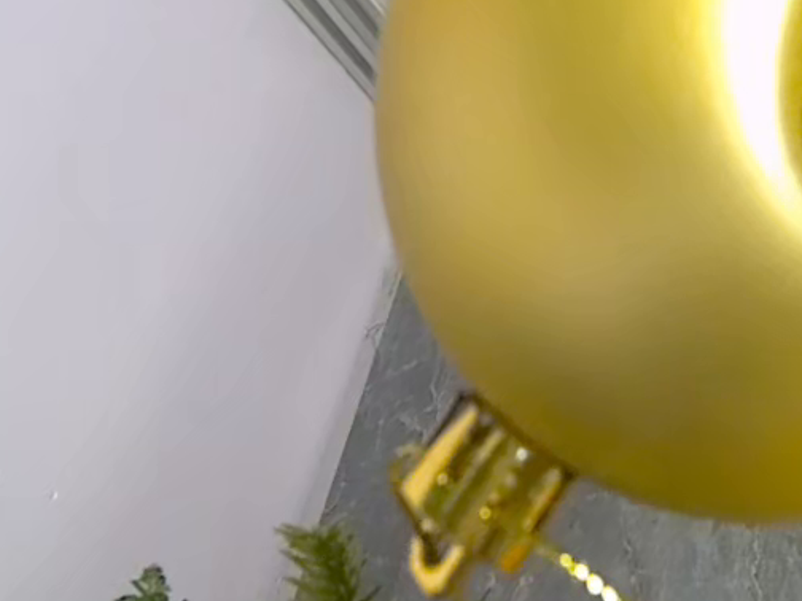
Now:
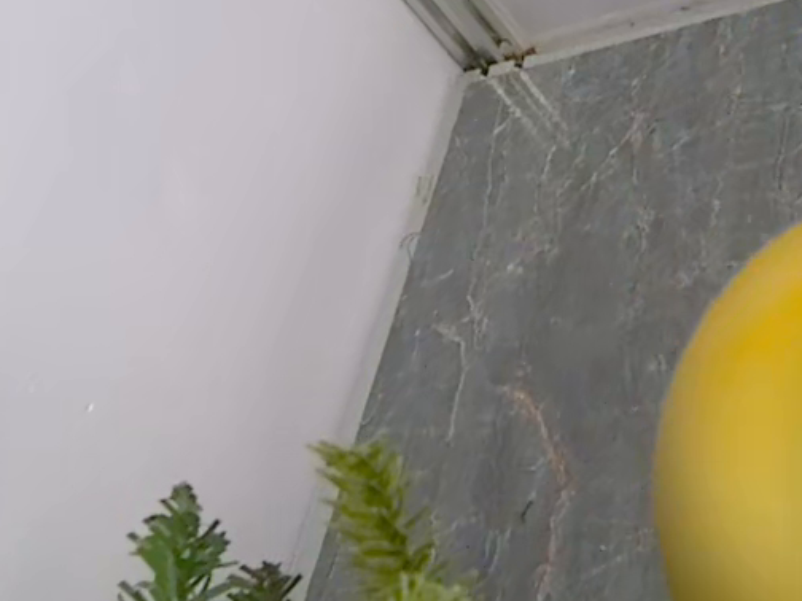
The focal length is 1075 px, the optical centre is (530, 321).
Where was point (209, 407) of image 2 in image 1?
[173, 495]
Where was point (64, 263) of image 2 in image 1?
[34, 352]
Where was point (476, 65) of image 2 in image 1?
hidden
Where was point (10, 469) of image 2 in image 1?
out of view
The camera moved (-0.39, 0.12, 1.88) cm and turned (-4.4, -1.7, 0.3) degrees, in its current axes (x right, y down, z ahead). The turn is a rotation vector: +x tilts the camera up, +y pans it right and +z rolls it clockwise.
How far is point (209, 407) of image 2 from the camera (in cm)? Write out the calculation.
Match in image 1: (173, 495)
Lens distortion: small, but non-square pixels can throw off triangulation
Estimated depth: about 58.3 cm
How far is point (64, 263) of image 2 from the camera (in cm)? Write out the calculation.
Match in image 1: (34, 352)
Lens distortion: small
Without the rotation = (34, 352) rotated by (4.4, 1.7, -0.3) degrees = (72, 272)
Shift in y = 272 - 263 = 9 px, too small to triangulate
Estimated depth: about 51.8 cm
